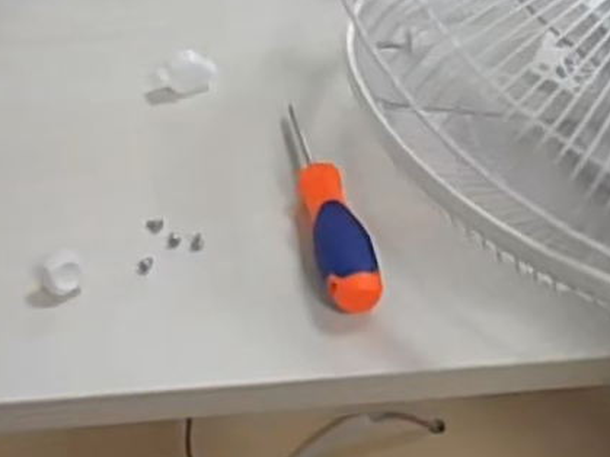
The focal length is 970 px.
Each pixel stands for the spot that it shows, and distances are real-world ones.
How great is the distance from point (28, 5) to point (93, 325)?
0.334 metres

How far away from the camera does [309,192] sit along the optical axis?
590 millimetres

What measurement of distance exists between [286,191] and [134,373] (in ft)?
0.499

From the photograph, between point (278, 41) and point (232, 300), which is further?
point (278, 41)

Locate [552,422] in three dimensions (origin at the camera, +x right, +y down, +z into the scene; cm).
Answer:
(35.9, 27.9, 144.7)

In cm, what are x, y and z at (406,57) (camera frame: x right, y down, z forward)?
(6.8, -11.5, 64.4)

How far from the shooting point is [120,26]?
0.750m

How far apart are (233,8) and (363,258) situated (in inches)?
12.28

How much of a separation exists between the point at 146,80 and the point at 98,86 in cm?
3.5

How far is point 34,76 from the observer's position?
69.3 centimetres

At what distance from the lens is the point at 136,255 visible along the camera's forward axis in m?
0.575

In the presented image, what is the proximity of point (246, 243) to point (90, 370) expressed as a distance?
0.115m

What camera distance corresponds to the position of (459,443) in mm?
1430

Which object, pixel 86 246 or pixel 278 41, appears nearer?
pixel 86 246

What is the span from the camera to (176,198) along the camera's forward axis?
0.612 meters

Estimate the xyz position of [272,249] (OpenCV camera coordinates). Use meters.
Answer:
(-0.019, 0.012, 0.580)

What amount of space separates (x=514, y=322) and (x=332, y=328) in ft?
0.326

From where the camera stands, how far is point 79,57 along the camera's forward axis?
28.13 inches

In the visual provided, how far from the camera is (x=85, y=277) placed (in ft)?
1.843

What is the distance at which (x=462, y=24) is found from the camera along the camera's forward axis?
69.0cm
